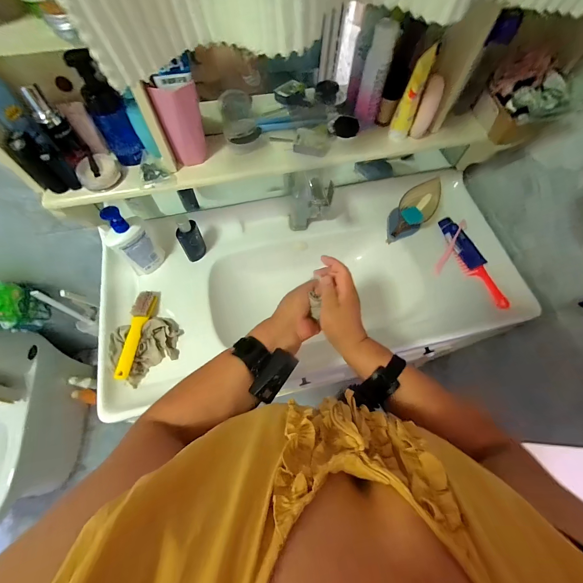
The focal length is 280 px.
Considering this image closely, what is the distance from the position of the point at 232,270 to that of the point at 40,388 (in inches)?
37.37

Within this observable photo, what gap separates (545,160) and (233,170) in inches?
26.90

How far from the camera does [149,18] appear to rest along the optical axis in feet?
1.810

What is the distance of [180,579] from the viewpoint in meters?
0.135

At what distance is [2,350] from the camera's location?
92.6 cm

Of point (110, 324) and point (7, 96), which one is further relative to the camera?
point (110, 324)

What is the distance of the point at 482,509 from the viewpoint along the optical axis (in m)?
0.189

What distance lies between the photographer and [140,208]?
733mm

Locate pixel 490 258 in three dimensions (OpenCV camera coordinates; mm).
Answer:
(532, -89, 745)

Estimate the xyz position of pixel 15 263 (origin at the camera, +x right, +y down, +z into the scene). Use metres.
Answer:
(-0.776, -0.079, 0.782)

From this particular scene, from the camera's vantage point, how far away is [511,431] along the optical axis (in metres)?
1.004

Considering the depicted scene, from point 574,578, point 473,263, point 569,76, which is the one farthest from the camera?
point 473,263

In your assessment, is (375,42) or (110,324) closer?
(375,42)

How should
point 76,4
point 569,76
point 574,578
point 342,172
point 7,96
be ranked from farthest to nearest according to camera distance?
point 342,172
point 569,76
point 7,96
point 76,4
point 574,578

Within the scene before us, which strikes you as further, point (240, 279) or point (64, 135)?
point (240, 279)

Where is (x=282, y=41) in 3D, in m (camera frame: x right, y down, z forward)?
(-0.008, -0.243, 0.271)

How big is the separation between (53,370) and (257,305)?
3.198 ft

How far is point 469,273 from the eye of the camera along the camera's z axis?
746 mm

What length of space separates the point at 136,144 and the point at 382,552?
0.619m

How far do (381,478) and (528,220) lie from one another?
0.789 meters

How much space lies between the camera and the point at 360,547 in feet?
0.549

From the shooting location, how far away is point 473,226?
0.784 meters

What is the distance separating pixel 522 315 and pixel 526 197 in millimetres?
292
